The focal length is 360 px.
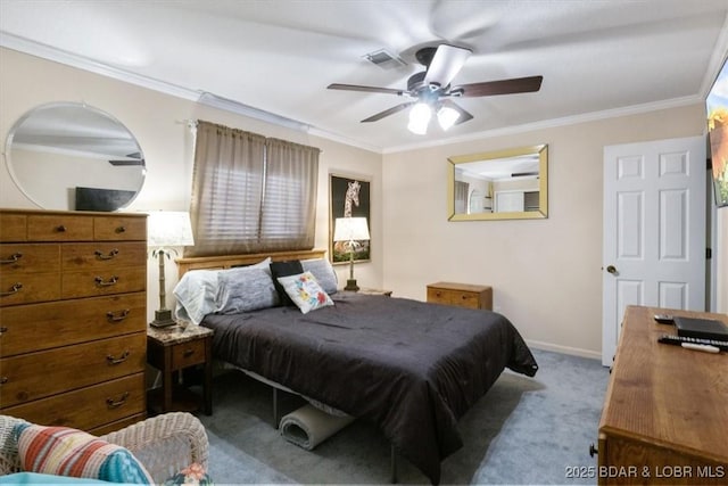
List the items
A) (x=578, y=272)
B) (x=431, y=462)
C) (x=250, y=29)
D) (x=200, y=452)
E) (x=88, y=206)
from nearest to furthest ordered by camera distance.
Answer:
(x=200, y=452)
(x=431, y=462)
(x=250, y=29)
(x=88, y=206)
(x=578, y=272)

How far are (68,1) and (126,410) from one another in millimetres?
2336

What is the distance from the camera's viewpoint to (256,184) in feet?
11.5

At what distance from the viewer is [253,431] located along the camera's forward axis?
7.86ft

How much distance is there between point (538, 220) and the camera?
397 cm

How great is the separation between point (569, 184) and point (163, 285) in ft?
12.9

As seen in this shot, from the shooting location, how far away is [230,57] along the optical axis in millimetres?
2459

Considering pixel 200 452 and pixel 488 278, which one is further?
pixel 488 278

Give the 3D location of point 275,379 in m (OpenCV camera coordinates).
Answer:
(-0.58, 0.89, 2.34)

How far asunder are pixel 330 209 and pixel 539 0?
9.89 ft

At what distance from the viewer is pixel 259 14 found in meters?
1.97

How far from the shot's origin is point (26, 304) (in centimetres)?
189

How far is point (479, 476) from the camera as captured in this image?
6.40 ft

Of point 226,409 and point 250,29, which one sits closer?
point 250,29

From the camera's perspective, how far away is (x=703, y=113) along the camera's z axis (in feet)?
10.3

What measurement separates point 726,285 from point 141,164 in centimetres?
436

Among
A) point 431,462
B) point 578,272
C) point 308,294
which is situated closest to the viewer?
point 431,462

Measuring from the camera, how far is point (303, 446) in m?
2.21

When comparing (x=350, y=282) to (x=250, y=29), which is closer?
(x=250, y=29)

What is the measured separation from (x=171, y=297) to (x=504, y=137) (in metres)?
3.84

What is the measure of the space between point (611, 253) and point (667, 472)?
3.09 meters

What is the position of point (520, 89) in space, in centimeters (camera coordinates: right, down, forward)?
(96, -94, 220)

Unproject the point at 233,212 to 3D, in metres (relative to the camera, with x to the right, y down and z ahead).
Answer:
(-1.22, -0.29, 3.35)
